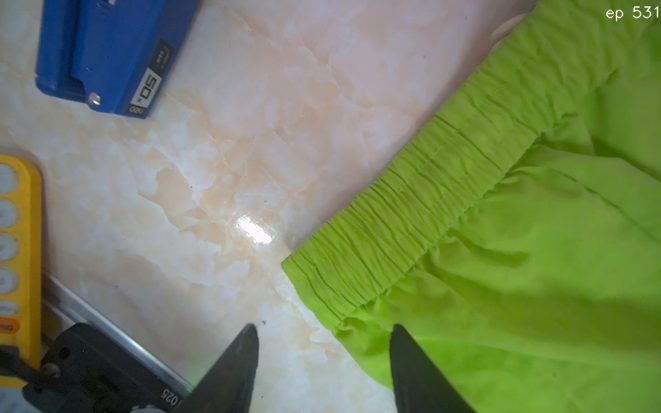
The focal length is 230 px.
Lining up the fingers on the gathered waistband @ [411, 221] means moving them 5.2 centimetres right and 2.1 centimetres up.
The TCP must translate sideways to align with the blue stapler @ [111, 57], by 9.9 centimetres left.
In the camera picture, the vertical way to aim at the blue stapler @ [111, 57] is up.
